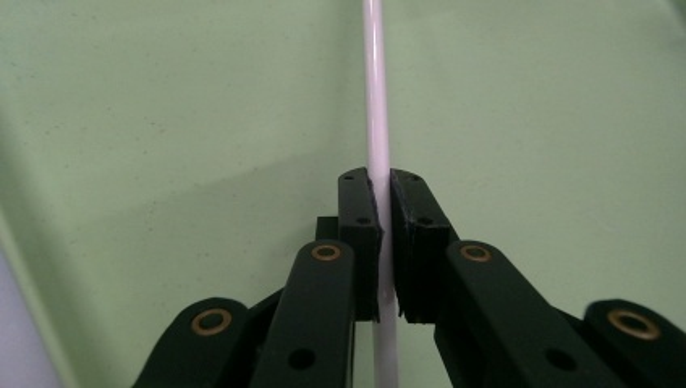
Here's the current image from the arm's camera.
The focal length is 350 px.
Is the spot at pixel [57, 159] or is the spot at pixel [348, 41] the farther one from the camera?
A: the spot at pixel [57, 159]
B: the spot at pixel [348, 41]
B: the spot at pixel [348, 41]
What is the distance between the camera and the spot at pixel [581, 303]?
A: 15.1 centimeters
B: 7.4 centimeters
A: 15.1 centimeters
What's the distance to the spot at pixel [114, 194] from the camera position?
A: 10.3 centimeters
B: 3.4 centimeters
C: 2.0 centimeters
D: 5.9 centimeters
A: 10.3 centimeters
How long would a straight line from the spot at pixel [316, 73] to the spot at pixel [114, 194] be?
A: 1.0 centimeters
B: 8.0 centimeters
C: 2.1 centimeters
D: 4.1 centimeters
B: 8.0 centimeters
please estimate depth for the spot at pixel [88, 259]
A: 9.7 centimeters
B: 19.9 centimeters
A: 9.7 centimeters
